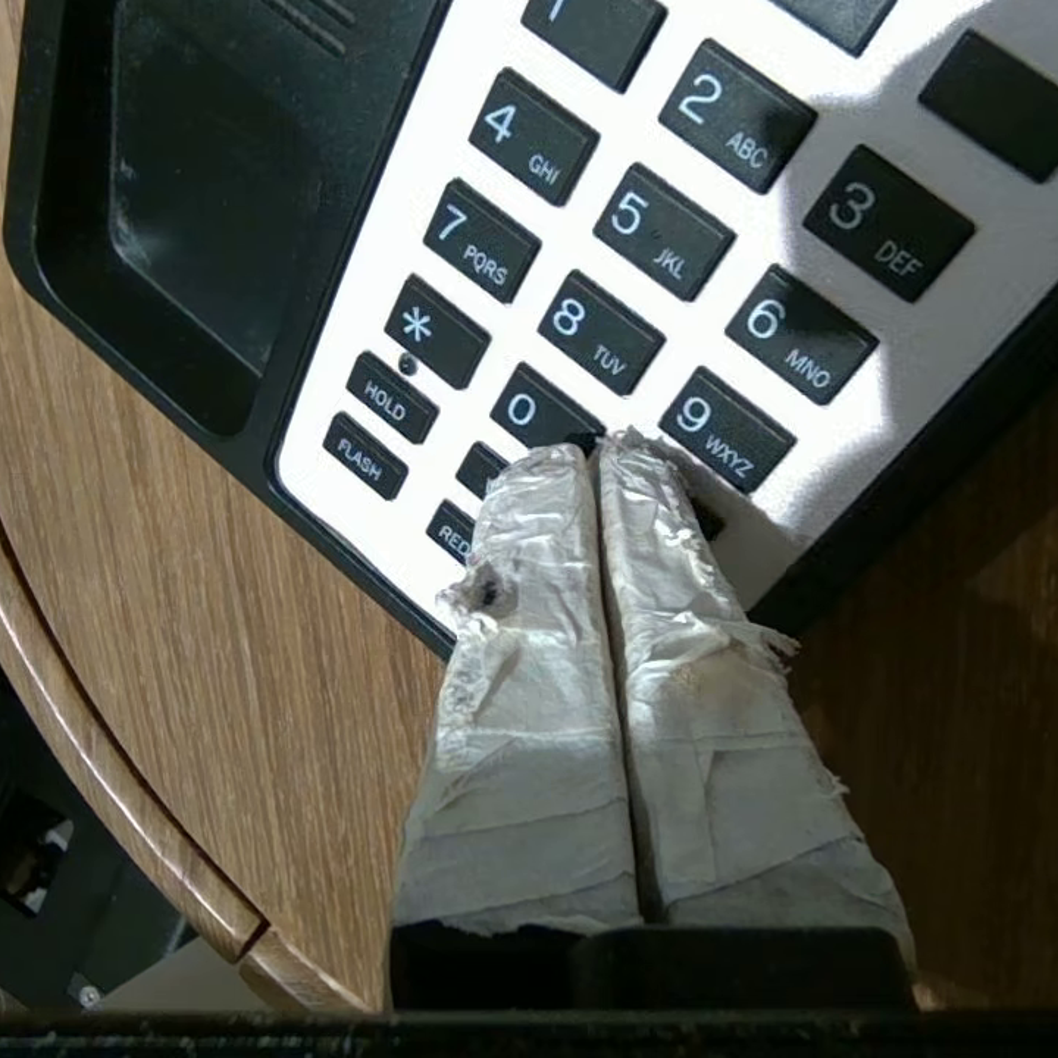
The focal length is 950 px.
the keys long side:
1.5 cm
